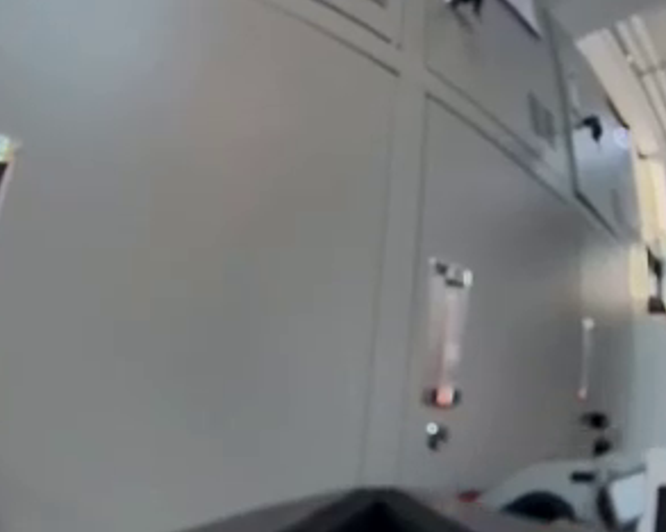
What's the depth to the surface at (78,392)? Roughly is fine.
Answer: approx. 0.13 m
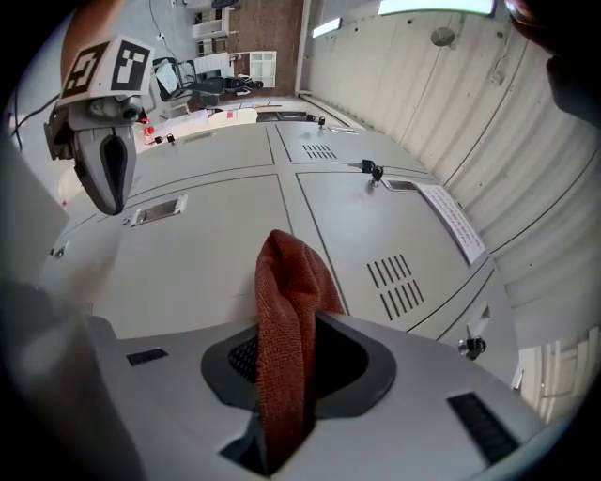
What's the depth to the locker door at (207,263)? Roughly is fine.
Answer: approx. 0.14 m
